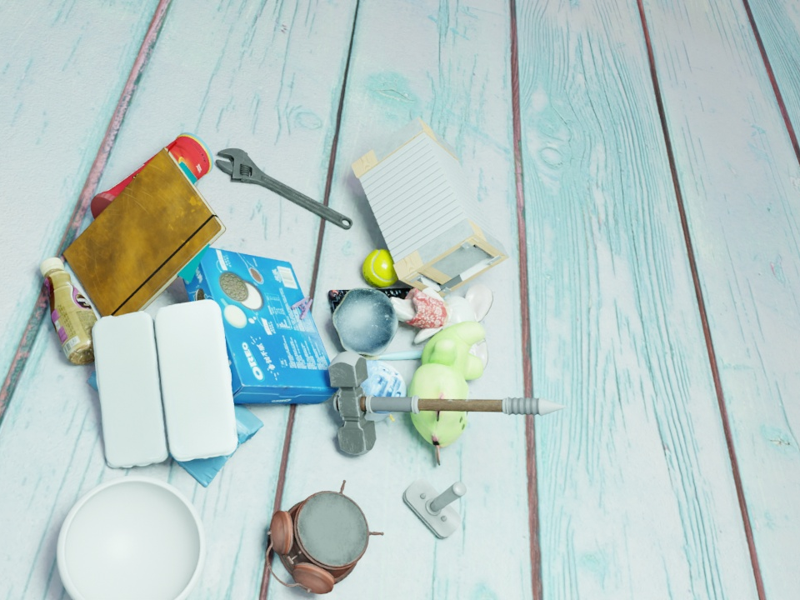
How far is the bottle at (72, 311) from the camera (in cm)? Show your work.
Opposite edges: (51, 257), (91, 362)
True size across the line of sight ≈ 16.2 cm
Apparent size = √((91 - 51)² + (362 - 257)²) = 112 px
Focal length ≈ 760 px
Depth = focal length · true size / apparent size = 760 · 16.2 / 112 = 109.9 cm
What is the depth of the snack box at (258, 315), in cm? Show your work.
Opposite edges: (222, 249), (290, 403)
True size across the line of sight ≈ 25.0 cm
Apparent size = √((290 - 222)² + (403 - 249)²) = 168 px
Depth = focal length · true size / apparent size = 760 · 25.0 / 168 = 113.1 cm
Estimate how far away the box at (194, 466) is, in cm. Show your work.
Opposite edges: (93, 371), (213, 479)
True size across the line of sight ≈ 22.8 cm
Apparent size = √((213 - 93)² + (479 - 371)²) = 161 px
Depth = focal length · true size / apparent size = 760 · 22.8 / 161 = 107.6 cm
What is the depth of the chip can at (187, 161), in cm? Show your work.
Opposite edges: (93, 218), (201, 140)
True size across the line of sight ≈ 21.7 cm
Apparent size = √((201 - 93)² + (218 - 140)²) = 133 px
Depth = focal length · true size / apparent size = 760 · 21.7 / 133 = 124.0 cm
